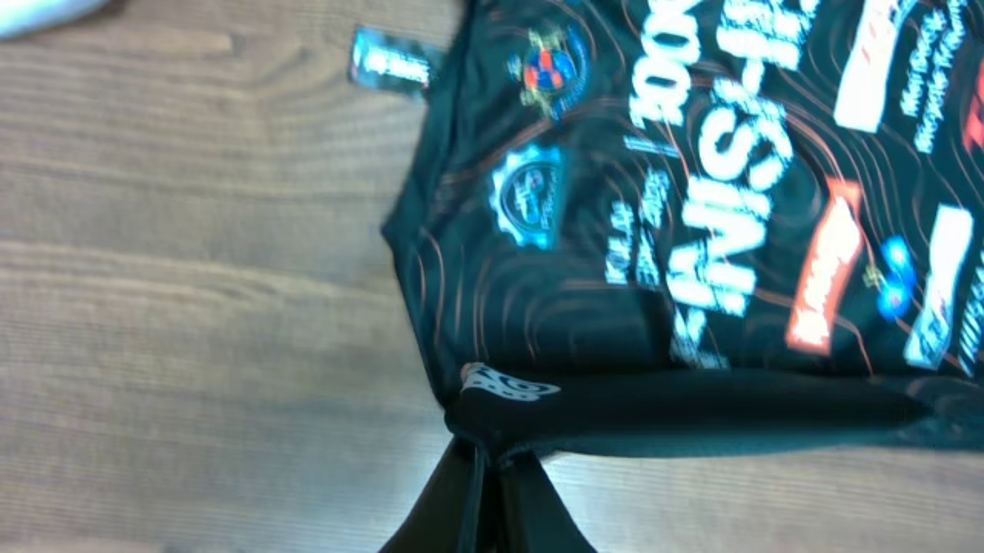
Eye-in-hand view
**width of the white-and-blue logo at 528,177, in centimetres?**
4.0 centimetres.

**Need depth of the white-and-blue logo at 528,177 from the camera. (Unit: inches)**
11.0 inches.

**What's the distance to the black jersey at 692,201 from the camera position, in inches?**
11.2 inches.

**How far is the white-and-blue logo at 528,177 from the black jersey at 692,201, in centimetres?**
9.6 centimetres.

